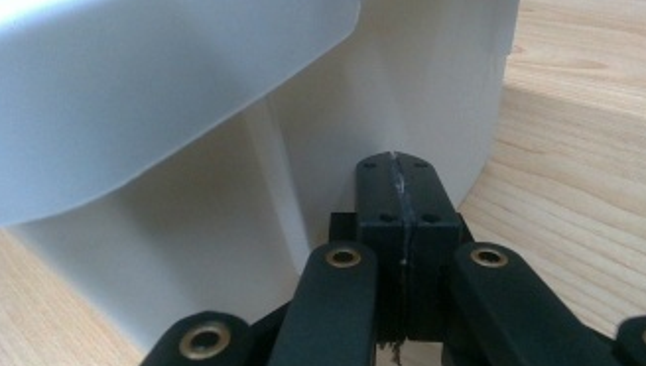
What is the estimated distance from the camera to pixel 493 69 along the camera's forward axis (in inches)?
6.36

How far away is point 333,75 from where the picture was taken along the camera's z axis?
80 mm

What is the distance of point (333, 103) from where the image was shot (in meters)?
0.083

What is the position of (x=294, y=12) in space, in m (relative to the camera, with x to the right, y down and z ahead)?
(-0.004, -0.024, 0.061)

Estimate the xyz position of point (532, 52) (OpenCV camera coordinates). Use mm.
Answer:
(136, -85, 267)

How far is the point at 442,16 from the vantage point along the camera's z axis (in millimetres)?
97

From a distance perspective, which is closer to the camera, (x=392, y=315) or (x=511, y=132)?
(x=392, y=315)

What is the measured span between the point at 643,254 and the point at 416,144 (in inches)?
4.12

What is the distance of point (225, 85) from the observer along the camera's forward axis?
5.8 cm

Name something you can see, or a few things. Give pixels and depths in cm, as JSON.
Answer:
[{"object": "box", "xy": [129, 61], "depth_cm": 4.9}]

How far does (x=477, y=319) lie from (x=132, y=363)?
0.137m

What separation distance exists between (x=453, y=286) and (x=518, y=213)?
0.120 metres

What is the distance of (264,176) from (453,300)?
1.59 inches

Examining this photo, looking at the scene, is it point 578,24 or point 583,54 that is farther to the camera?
point 578,24

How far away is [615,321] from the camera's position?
138mm

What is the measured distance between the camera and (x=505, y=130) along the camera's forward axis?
216mm

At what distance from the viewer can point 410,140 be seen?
11.8 cm

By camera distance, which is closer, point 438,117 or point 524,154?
point 438,117
